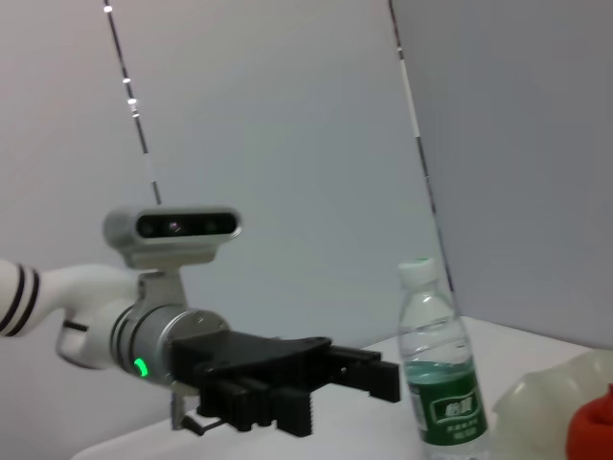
| sensor-to-point x=320, y=212 distance (cm) | 87.6 |
| range to point x=61, y=144 (cm) | 77.6 |
| foreground pick, point x=579, y=396 vs point x=228, y=168 | point x=579, y=396 |
| point x=510, y=226 distance from lens (cm) | 76.0 |
| sensor-to-point x=28, y=439 distance (cm) | 77.2 |
